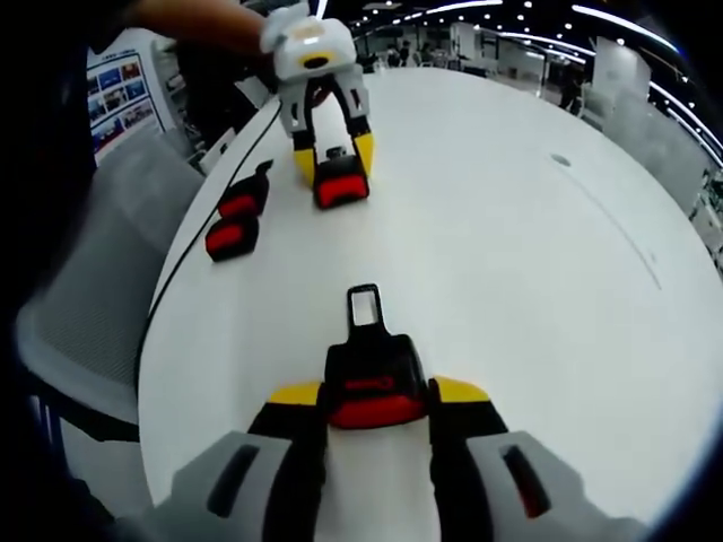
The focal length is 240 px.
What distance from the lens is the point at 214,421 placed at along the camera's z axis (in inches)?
4.67

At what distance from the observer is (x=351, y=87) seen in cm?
19.1

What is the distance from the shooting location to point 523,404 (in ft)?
0.347

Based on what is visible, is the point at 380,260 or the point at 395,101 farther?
the point at 395,101

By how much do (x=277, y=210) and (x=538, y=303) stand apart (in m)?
0.262

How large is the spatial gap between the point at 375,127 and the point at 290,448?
17.30 inches

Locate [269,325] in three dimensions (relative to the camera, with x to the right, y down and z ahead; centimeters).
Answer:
(-7.3, 3.5, 16.0)

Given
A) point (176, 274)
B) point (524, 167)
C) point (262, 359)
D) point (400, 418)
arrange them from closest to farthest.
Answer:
point (400, 418), point (262, 359), point (176, 274), point (524, 167)

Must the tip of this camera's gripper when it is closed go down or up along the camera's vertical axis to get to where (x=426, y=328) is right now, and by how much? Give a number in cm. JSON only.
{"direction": "up", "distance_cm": 3.0}

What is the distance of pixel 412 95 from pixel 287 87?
506 mm

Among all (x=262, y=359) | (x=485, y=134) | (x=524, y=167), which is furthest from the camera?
(x=485, y=134)

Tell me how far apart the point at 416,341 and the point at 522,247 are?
124 millimetres

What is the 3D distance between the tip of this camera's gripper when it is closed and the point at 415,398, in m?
0.032

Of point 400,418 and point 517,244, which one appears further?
point 517,244

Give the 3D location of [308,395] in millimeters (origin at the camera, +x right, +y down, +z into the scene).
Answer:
(-25, 50, 89)

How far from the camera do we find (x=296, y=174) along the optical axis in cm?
28.5

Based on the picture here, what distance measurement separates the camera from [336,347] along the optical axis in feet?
0.426

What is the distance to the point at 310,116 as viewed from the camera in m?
0.211

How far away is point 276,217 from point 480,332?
21.9cm

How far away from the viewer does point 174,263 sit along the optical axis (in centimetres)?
22.4

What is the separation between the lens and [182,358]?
0.490ft

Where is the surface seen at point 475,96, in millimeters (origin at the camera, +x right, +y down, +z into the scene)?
(318, -547, 512)

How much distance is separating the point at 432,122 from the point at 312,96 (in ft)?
0.812

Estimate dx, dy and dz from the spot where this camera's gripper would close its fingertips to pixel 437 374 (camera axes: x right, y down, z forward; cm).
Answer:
(3.6, -0.5, 0.2)

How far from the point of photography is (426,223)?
0.654 ft

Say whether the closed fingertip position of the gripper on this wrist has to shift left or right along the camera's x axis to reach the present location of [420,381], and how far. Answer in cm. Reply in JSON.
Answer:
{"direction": "right", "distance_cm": 2.1}

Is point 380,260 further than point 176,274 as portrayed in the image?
No
